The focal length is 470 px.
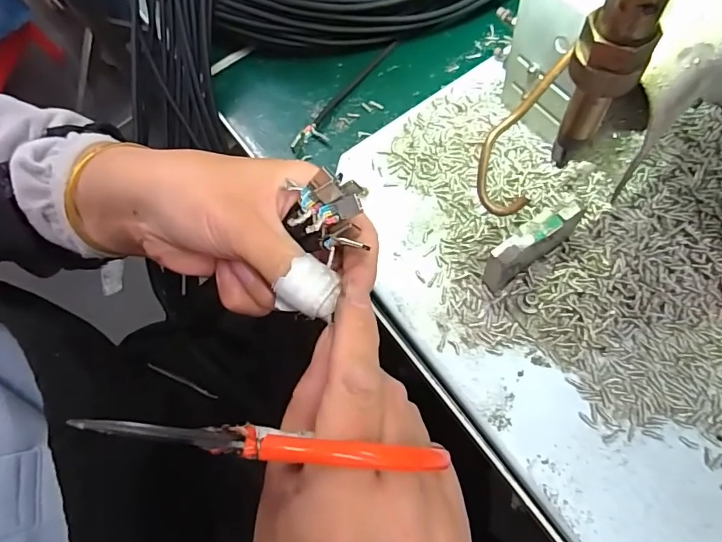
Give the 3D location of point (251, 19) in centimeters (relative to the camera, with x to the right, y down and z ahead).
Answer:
(-7.2, -16.5, 31.3)

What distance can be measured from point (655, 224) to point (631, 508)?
0.139 meters

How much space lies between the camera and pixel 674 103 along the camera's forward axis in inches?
5.68

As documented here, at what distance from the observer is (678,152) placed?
257 mm

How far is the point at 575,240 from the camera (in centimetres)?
23.8

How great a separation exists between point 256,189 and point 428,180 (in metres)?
0.112

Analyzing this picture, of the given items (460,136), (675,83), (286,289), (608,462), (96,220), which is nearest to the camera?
(675,83)

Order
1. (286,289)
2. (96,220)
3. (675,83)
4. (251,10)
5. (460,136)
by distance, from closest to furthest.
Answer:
1. (675,83)
2. (286,289)
3. (96,220)
4. (460,136)
5. (251,10)

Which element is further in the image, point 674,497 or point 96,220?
point 96,220

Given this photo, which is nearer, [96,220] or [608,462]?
[608,462]

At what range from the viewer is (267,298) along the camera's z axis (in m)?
0.208

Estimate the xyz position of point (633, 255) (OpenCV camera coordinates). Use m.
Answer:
(0.140, -0.008, 0.232)

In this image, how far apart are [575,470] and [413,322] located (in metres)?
0.101

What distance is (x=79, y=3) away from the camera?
1.006 m

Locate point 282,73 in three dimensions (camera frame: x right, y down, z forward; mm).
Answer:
(-55, -140, 338)

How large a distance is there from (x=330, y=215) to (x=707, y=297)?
0.628ft

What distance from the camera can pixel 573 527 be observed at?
7.84 inches

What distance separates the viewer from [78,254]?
0.250m

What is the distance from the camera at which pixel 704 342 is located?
0.718ft

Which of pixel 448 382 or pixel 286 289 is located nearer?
pixel 286 289

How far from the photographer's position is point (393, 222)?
26.6cm

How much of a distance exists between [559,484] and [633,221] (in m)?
0.139

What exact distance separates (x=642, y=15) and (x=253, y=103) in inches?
10.53
